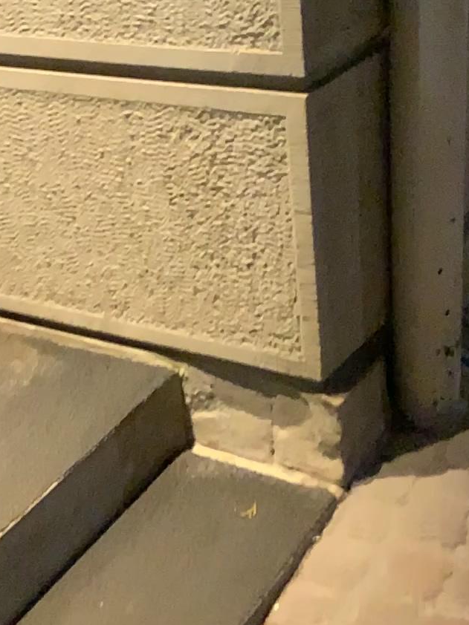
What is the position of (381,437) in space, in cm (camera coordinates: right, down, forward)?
(24, 20, 193)

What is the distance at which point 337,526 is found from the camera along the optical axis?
1.82 metres

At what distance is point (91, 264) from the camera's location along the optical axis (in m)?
1.93

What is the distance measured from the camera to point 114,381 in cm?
194

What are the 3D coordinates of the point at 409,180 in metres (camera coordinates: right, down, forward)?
(0.26, -0.19, 1.76)

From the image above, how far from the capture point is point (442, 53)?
166 centimetres

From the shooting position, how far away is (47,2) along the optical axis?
1.73m

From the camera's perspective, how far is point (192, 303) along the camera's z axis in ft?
6.10

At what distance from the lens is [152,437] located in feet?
6.30

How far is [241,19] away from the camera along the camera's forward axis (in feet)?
5.15

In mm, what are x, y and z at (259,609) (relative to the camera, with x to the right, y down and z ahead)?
(35, 427, 1685)

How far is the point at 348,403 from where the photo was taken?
6.15 feet
